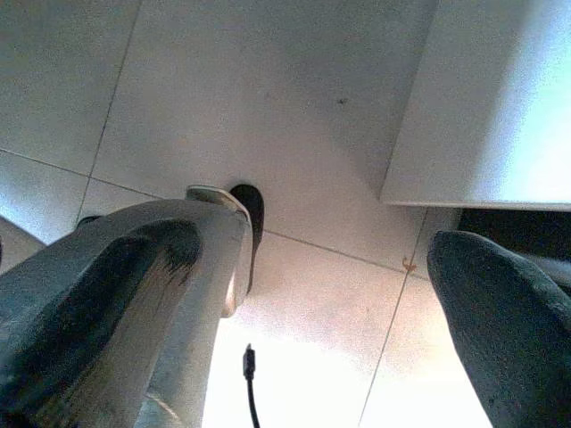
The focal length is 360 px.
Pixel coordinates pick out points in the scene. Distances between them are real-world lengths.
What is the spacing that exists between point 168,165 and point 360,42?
1.179 feet

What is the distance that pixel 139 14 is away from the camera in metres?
0.561

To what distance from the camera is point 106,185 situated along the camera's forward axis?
58.7 centimetres

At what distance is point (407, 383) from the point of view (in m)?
0.617

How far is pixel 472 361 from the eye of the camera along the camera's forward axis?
0.267 feet

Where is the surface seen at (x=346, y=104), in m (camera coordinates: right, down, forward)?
(0.095, -0.165, 0.567)

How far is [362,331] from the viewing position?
1.993ft

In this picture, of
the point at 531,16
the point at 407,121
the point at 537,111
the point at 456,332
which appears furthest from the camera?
the point at 407,121

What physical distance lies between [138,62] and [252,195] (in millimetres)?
275

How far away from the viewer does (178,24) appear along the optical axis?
560 millimetres

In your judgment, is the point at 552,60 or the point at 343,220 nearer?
the point at 552,60

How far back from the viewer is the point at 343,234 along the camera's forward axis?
58.9 centimetres

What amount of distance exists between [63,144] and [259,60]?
1.127 ft

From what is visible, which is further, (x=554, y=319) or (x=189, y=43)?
(x=189, y=43)

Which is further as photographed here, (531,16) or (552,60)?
(531,16)

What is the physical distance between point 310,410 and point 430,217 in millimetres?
389

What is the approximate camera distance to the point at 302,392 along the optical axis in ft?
2.040

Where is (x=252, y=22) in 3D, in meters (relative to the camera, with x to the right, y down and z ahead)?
(-0.051, -0.290, 0.558)

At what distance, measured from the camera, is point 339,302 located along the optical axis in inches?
23.73

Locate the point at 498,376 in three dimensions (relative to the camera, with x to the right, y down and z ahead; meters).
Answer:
(0.043, 0.034, 0.072)

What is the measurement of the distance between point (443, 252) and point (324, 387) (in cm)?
60.4

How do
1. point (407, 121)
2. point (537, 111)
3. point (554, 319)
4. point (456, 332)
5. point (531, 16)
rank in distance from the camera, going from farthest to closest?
point (407, 121)
point (531, 16)
point (537, 111)
point (456, 332)
point (554, 319)

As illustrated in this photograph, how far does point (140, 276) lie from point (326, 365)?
24.01 inches
